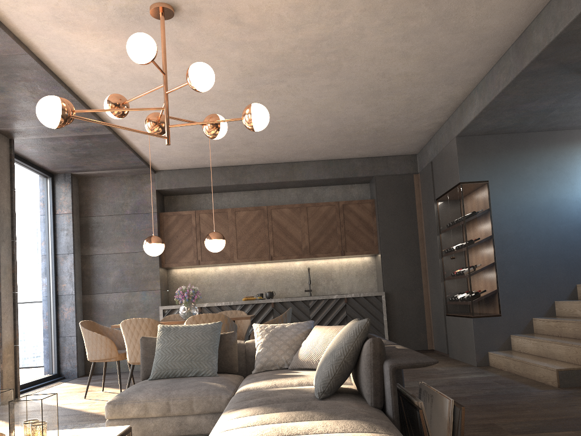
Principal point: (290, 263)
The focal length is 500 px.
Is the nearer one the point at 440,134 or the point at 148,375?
the point at 148,375

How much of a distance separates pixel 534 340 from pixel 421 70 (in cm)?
303

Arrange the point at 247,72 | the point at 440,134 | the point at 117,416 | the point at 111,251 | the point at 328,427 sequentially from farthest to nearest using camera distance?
the point at 111,251 > the point at 440,134 > the point at 247,72 > the point at 117,416 > the point at 328,427

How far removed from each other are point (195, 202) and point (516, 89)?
5122mm

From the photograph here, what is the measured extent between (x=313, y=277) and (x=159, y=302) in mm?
2456

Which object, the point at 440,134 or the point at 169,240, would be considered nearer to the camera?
the point at 440,134

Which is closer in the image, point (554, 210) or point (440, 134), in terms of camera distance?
point (554, 210)

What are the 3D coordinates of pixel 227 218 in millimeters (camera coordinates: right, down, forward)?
(-984, -717, 7867)

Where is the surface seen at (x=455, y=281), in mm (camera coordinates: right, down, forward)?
(2123, 230, 6432)

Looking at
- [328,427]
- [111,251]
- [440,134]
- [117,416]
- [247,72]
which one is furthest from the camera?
[111,251]

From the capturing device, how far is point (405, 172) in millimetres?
7781

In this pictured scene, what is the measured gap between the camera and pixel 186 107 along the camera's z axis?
5398 millimetres

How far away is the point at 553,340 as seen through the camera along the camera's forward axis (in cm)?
497

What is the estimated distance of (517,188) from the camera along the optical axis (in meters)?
6.02

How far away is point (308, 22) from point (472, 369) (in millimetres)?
4023

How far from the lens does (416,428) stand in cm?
253

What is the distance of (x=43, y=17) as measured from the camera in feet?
11.9

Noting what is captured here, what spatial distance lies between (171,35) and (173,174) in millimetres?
3932

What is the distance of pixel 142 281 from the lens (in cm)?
765

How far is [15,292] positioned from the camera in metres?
5.73

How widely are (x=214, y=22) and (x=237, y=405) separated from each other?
2.85m

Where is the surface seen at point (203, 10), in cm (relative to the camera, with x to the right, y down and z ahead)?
(-64, -185, 366)

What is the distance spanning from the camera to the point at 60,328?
727 cm
